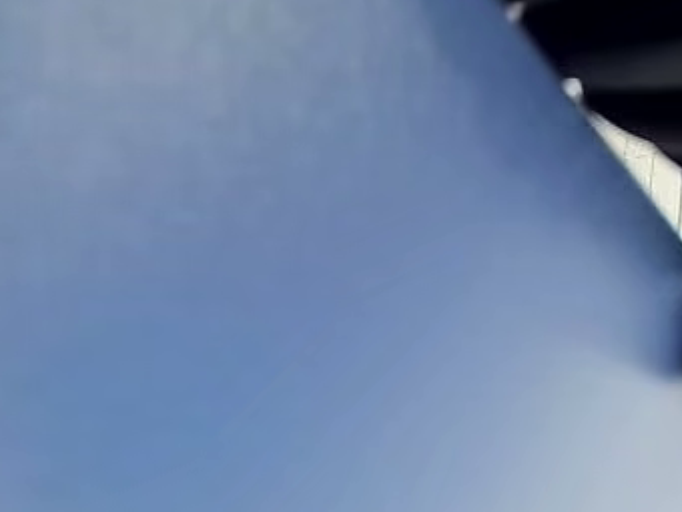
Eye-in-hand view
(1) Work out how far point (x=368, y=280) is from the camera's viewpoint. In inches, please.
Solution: 2.3 inches
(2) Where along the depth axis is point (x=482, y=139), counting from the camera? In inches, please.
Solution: 2.5 inches
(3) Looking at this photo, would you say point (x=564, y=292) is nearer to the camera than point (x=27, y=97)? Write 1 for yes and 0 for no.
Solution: 0
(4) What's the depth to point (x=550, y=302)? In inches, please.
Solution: 3.0 inches
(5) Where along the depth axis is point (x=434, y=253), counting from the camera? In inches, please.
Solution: 2.5 inches
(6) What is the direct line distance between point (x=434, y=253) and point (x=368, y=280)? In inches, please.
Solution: 0.3 inches
